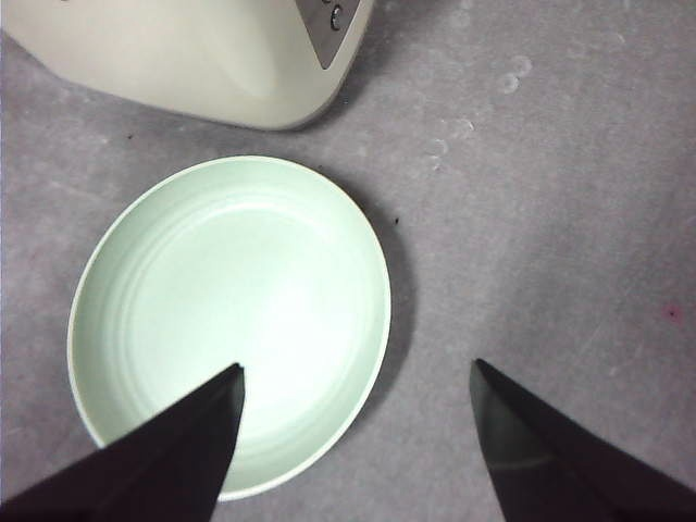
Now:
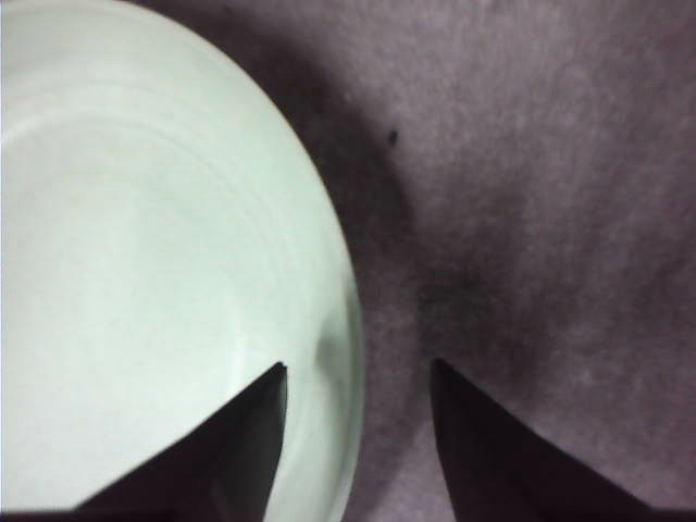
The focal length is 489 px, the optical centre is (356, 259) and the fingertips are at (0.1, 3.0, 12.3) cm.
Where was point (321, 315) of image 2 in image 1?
[375, 295]
